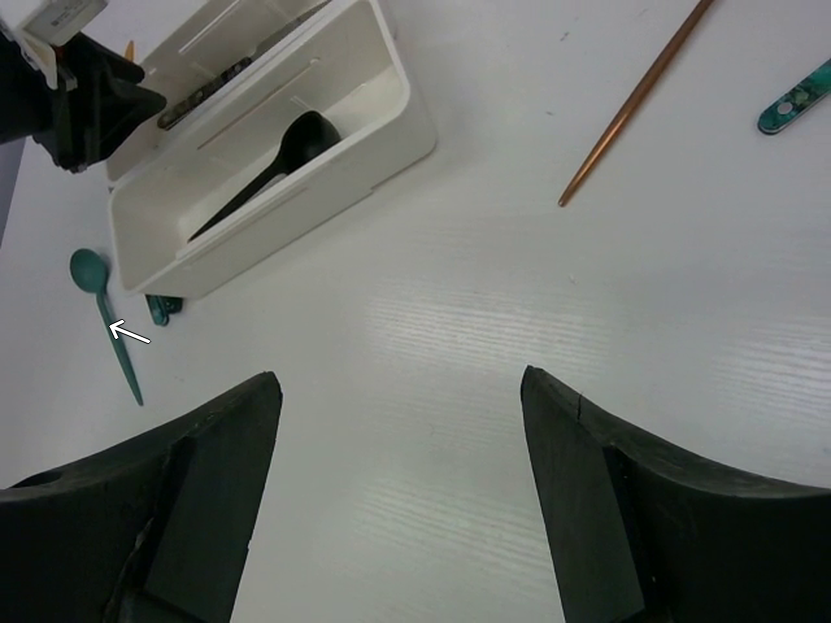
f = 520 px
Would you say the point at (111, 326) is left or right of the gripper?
left
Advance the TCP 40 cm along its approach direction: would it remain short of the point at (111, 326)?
no
